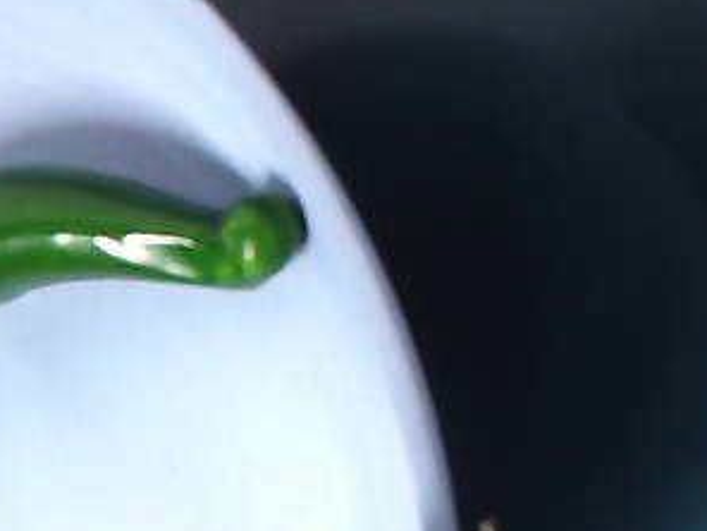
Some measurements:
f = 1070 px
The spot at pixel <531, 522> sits 185 millimeters from the camera.
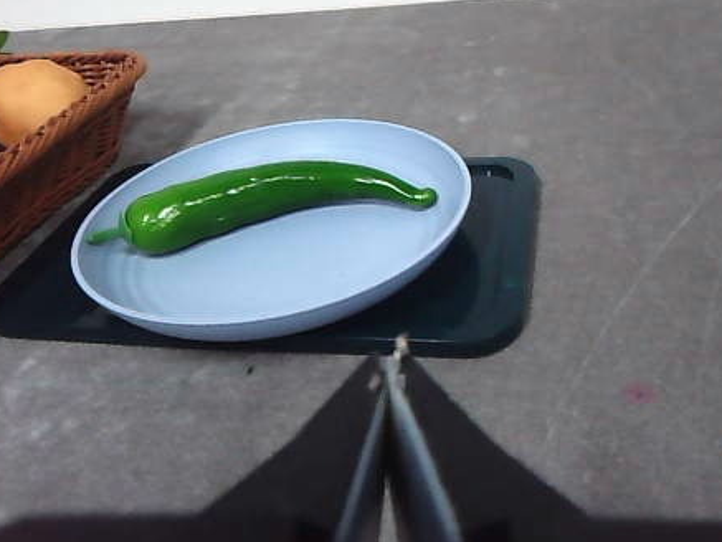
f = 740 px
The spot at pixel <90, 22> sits 796 millimeters from the camera.
